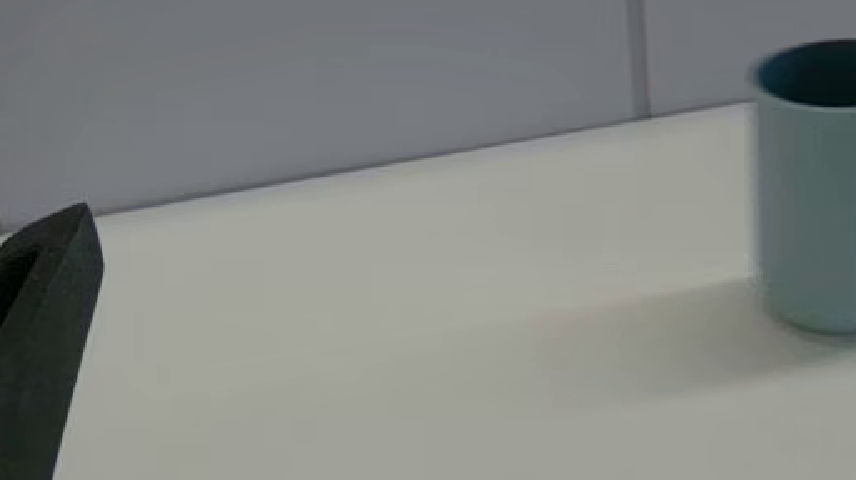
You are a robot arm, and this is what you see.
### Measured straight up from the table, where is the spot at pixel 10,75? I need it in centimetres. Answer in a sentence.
The spot at pixel 10,75 is 9.7 cm above the table.

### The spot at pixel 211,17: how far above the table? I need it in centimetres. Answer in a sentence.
Relative to the table, the height of the spot at pixel 211,17 is 10.9 cm.

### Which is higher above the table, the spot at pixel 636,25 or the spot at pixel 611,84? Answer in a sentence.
The one that's higher is the spot at pixel 636,25.

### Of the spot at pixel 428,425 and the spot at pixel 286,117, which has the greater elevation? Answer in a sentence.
Of the spot at pixel 428,425 and the spot at pixel 286,117, the spot at pixel 286,117 is higher.

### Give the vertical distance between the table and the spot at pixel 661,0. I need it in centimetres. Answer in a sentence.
Measured up from the table, the spot at pixel 661,0 is at 7.1 cm.

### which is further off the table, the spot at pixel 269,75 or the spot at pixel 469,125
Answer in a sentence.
The one that's higher is the spot at pixel 269,75.

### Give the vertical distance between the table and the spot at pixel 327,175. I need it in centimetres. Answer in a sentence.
The spot at pixel 327,175 is 0.0 cm above the table.

